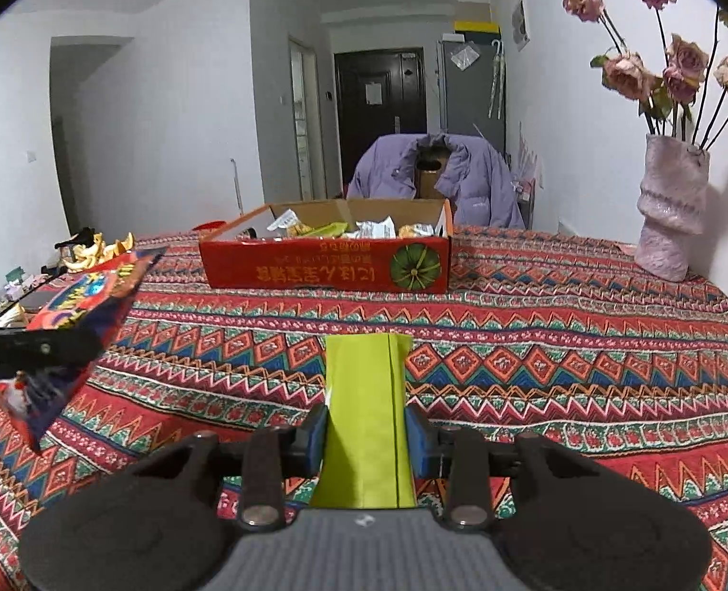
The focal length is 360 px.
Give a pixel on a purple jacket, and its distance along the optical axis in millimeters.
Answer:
(481,179), 1132 millimeters

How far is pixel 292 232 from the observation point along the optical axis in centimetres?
54.6

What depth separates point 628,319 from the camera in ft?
1.091

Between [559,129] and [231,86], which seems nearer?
[559,129]

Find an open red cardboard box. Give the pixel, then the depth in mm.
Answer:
[327,267], 415 mm

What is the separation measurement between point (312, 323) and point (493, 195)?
1.006 m

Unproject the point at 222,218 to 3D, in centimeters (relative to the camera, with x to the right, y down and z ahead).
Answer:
(-126.3, -70.8, 297.4)

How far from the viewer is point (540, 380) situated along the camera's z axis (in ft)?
0.851

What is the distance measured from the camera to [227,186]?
2.824 meters

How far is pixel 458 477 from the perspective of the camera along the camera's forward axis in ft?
0.223

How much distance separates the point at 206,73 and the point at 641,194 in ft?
10.313

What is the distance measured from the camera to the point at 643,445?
0.588ft

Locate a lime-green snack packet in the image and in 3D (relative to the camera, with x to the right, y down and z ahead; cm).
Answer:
[365,403], at (0.1, 4.3, 13.6)

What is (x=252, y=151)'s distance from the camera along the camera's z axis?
8.699 feet

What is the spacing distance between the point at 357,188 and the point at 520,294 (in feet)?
3.437

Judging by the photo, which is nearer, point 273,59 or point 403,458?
point 403,458

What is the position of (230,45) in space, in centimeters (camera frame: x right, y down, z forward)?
(-108.1, -208.2, 223.1)

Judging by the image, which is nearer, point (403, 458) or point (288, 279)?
point (403, 458)

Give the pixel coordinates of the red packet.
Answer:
[74, 317]

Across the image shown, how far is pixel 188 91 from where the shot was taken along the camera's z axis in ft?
8.061

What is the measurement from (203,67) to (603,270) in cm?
319.5
